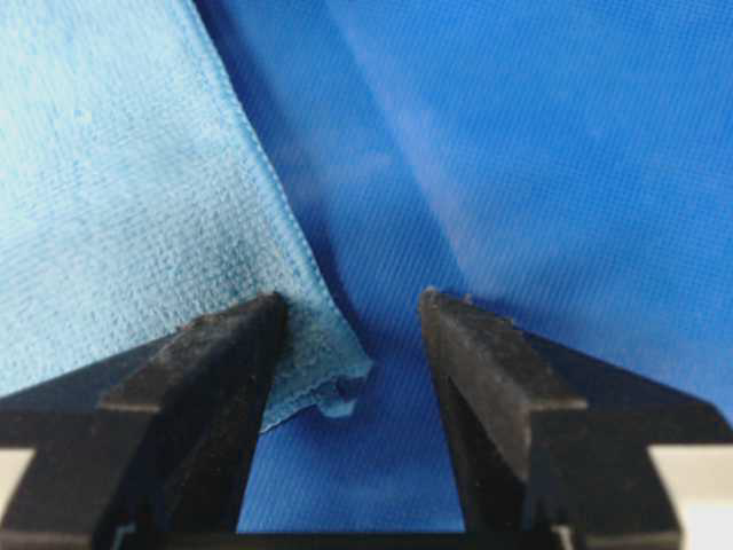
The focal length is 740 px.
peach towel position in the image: no peach towel visible
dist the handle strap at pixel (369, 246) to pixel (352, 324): handle strap not visible
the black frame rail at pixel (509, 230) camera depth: not in view
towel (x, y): (116, 206)
